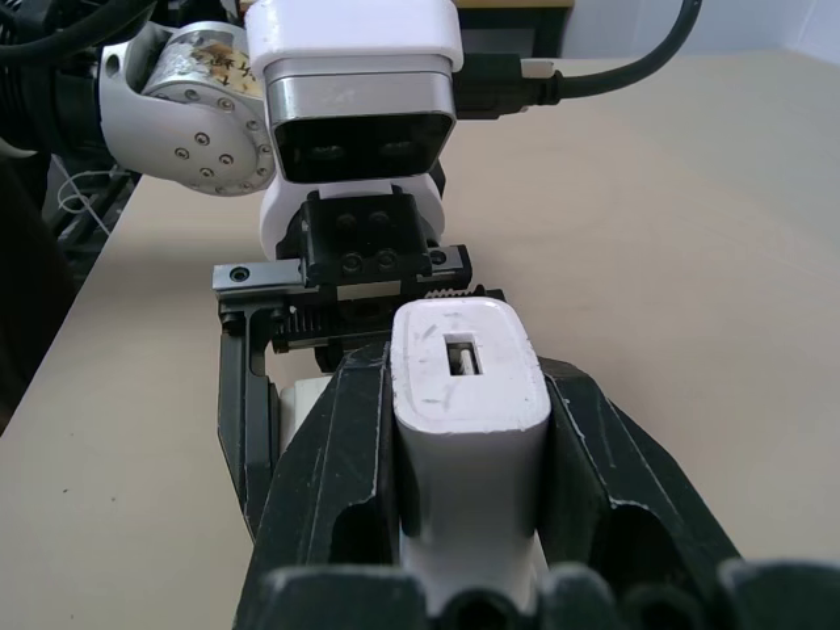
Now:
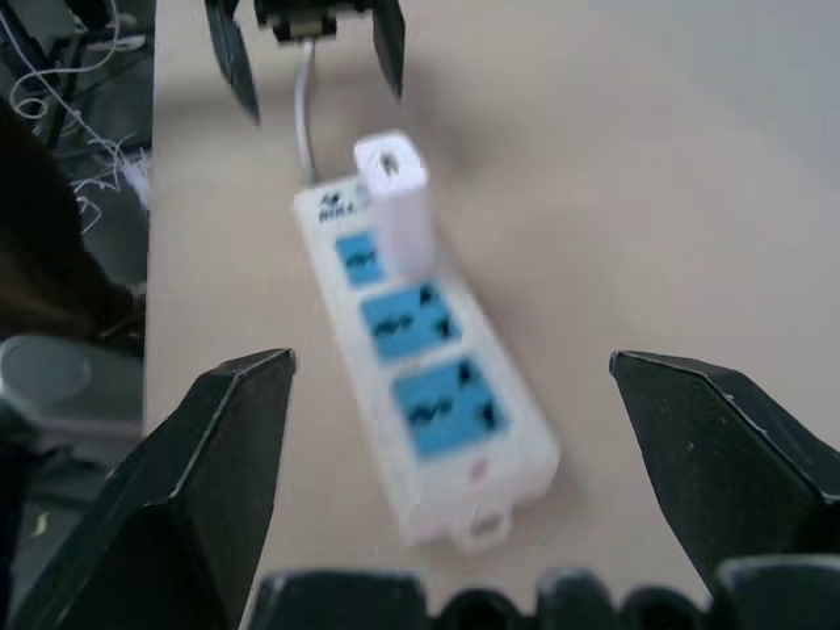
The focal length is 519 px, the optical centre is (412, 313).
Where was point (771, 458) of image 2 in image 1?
on the gripper
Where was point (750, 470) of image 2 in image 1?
on the gripper
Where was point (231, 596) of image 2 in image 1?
on the gripper
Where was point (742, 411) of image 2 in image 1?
on the gripper
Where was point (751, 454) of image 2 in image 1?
on the gripper
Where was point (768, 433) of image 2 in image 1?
on the gripper
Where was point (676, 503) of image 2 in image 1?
on the gripper
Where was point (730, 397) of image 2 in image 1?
on the gripper
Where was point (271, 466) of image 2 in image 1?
on the gripper
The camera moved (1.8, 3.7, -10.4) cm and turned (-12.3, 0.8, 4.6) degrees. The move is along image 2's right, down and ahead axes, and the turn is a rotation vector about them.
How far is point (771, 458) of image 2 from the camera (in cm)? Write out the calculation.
Same point in image 1: it moves with the camera, so can't triangulate
Depth by eye ≈ 6.2 cm
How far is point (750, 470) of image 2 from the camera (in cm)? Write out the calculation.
Same point in image 1: it moves with the camera, so can't triangulate
Depth by eye ≈ 6.5 cm
